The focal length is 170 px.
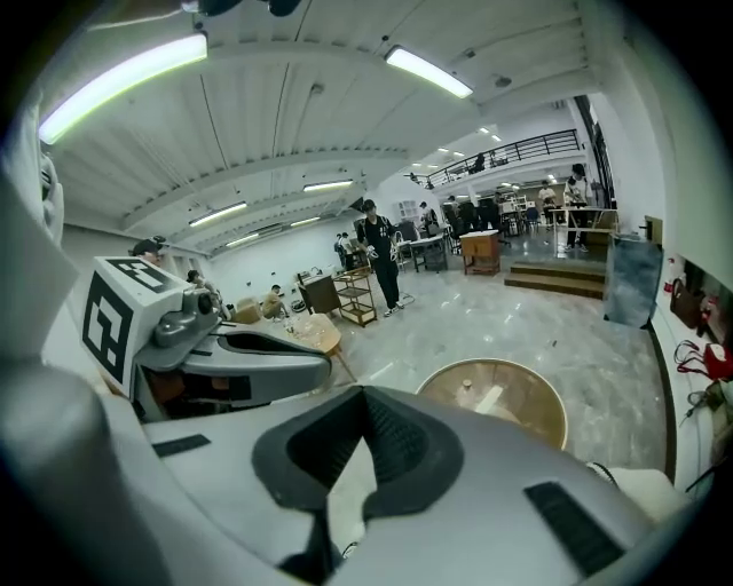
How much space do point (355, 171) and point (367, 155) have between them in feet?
2.962

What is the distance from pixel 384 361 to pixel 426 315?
915 mm

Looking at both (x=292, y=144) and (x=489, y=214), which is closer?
(x=292, y=144)

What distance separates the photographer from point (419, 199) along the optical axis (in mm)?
4695

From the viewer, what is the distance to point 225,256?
4218 mm

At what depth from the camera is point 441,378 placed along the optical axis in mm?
739

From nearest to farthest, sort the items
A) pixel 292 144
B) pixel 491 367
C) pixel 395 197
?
pixel 491 367, pixel 292 144, pixel 395 197

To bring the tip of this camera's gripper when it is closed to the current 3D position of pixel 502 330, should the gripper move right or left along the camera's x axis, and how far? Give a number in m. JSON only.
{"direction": "right", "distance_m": 1.333}

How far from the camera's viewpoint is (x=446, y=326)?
1.805m

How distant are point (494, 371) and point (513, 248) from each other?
11.714 ft

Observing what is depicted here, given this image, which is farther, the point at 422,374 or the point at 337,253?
the point at 337,253

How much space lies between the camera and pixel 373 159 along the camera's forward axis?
2.845 meters

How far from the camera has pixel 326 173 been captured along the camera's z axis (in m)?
3.329

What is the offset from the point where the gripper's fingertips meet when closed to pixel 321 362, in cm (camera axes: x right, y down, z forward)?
(-2.8, -0.3, 2.3)

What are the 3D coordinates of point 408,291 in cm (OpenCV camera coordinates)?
(77.4, -14.5, 313.4)

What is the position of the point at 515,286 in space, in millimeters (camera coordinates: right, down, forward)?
(2169, -182, 2053)

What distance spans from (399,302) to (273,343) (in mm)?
2628

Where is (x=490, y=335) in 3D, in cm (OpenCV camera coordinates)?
(117.7, 34.8, 141.8)

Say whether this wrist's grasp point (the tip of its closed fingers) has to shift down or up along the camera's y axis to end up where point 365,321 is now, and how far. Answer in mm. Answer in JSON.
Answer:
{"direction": "down", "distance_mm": 254}

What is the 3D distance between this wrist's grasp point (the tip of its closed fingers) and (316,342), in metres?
1.282

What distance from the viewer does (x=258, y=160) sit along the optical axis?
6.434ft

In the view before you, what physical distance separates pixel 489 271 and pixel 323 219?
4544mm

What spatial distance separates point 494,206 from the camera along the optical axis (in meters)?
2.758

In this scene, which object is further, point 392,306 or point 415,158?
point 415,158

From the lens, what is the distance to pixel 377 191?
4.451m

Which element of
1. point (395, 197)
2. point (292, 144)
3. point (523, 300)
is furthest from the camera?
point (395, 197)

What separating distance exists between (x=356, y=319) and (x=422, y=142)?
384.3 centimetres
